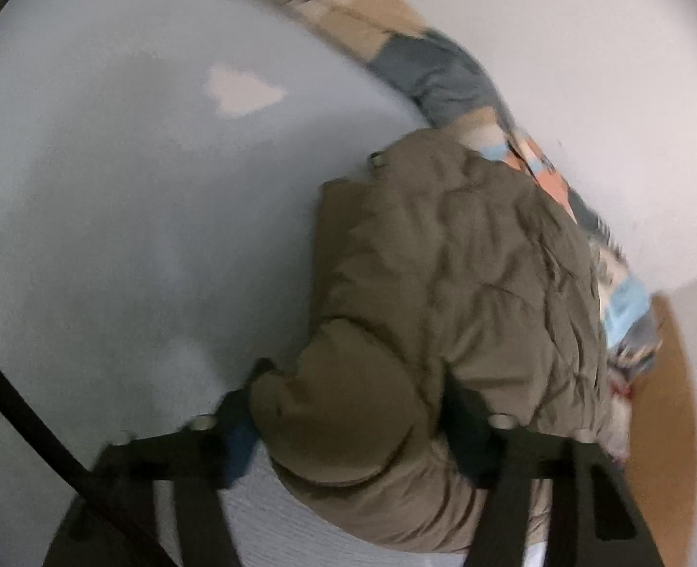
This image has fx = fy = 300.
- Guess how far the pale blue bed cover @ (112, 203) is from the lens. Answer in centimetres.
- Around 11.6 cm.
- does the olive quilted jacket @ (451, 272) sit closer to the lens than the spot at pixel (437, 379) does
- Nope.
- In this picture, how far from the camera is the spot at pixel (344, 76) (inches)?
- Around 13.1 in.
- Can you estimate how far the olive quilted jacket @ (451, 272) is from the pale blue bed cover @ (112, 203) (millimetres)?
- Around 176 mm.
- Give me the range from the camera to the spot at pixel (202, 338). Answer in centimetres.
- Around 12.7 cm.
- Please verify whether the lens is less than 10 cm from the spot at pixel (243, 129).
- Nope.
